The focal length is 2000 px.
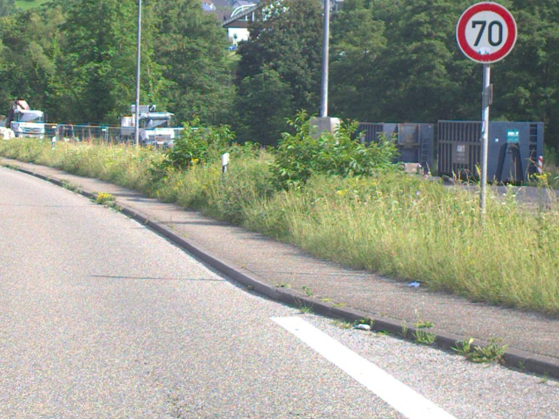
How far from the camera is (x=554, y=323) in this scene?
16.1 metres

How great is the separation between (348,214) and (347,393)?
1430cm

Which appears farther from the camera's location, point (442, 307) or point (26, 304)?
point (26, 304)

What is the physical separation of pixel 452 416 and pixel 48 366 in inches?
144

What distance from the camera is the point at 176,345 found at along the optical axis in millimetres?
15298

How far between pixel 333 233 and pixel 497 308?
8.76m

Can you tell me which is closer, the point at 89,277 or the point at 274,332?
the point at 274,332

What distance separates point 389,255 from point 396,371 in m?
8.01

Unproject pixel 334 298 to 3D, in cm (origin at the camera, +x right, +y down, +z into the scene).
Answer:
(50, 82, 1859)

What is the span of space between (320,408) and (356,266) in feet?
35.0

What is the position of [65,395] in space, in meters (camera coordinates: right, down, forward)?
(-1.33, 1.15, 12.44)

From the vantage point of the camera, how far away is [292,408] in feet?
39.1

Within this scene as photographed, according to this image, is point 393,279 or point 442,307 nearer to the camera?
point 442,307

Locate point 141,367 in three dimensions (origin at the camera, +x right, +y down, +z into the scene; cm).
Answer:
(-96, 109, 1395)

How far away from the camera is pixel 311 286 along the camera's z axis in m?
20.1

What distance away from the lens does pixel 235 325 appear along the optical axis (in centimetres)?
1709

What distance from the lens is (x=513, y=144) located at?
80162 millimetres

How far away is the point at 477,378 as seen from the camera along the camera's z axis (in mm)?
13313

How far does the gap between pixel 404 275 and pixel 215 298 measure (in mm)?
1994

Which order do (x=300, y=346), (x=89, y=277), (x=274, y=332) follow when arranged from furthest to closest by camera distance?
(x=89, y=277)
(x=274, y=332)
(x=300, y=346)

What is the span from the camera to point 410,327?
15.8 m

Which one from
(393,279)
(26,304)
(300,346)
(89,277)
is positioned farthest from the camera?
(89,277)

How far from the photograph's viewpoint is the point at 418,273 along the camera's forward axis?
2002cm
